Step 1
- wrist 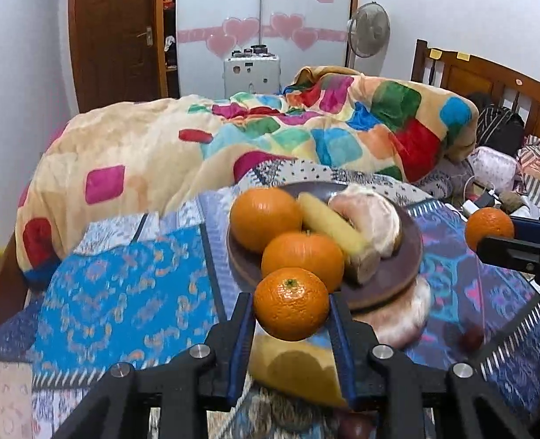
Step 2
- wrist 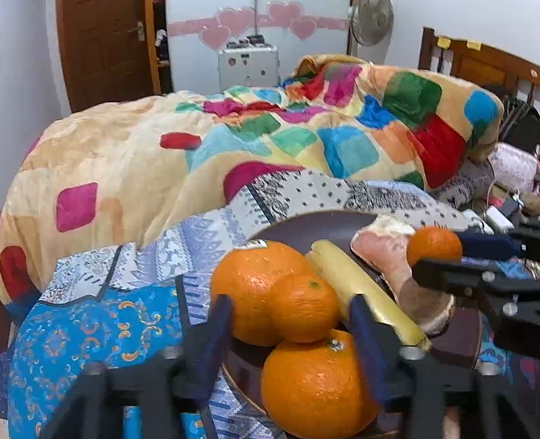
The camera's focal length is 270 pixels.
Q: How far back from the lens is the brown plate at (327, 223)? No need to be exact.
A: 246 millimeters
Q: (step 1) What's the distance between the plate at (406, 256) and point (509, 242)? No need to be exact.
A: 125 millimeters
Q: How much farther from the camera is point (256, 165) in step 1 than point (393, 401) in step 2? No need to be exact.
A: 399 millimeters
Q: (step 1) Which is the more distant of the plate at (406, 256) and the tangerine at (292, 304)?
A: the plate
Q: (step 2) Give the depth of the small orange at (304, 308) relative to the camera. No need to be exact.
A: 108 millimeters
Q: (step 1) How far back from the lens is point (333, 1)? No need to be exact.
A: 1624 millimeters
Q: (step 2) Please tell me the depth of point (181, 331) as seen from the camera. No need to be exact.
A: 181 millimeters
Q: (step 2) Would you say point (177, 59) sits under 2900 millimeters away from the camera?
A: yes
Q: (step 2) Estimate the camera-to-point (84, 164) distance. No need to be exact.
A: 432 millimeters
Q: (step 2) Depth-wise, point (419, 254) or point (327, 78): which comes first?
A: point (419, 254)
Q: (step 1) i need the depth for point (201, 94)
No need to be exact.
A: 1835 millimeters
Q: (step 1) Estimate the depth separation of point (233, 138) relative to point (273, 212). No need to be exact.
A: 285 millimeters
